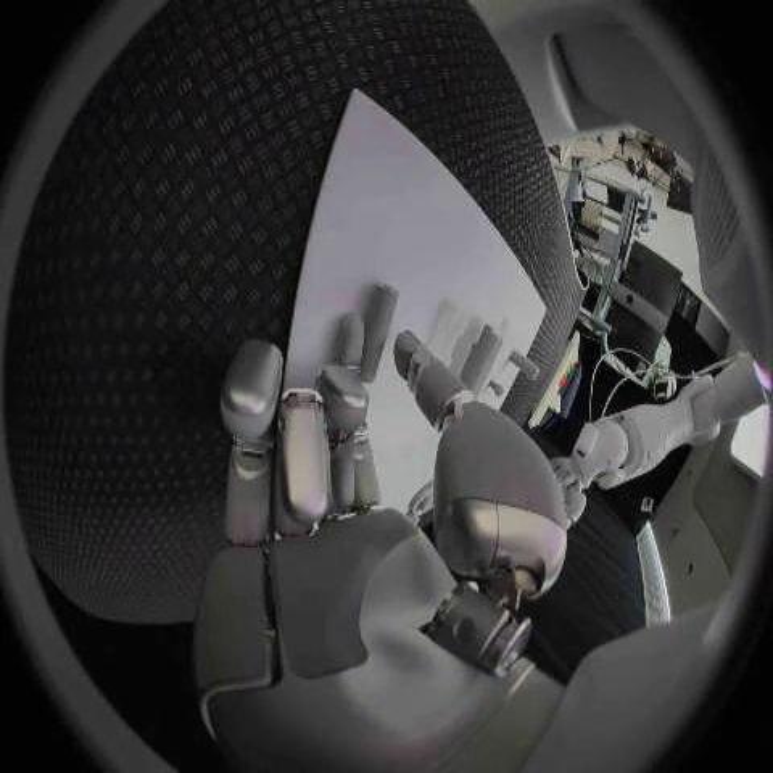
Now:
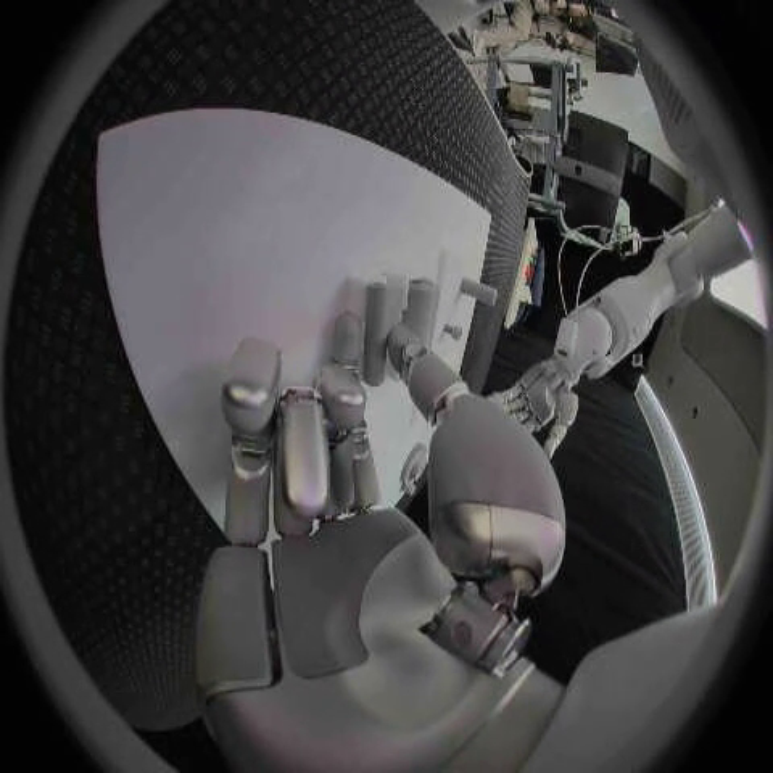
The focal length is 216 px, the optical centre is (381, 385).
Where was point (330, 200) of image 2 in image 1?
[454, 240]
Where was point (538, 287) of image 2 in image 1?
[569, 399]
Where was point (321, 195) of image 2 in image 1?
[451, 233]
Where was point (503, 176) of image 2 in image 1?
[561, 278]
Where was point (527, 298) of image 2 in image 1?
[556, 406]
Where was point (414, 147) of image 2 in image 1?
[507, 230]
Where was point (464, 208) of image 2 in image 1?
[528, 292]
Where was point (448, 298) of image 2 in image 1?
[498, 359]
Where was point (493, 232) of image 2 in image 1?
[544, 324]
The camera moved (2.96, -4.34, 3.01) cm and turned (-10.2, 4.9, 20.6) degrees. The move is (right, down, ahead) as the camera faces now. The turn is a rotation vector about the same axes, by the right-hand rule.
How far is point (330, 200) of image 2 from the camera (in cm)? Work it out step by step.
Same point in image 1: (454, 240)
Lens distortion: too large to triangulate
Depth ≈ 9.0 cm
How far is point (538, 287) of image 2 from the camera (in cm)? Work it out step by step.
Same point in image 1: (569, 399)
Lens distortion: too large to triangulate
Depth ≈ 137.4 cm
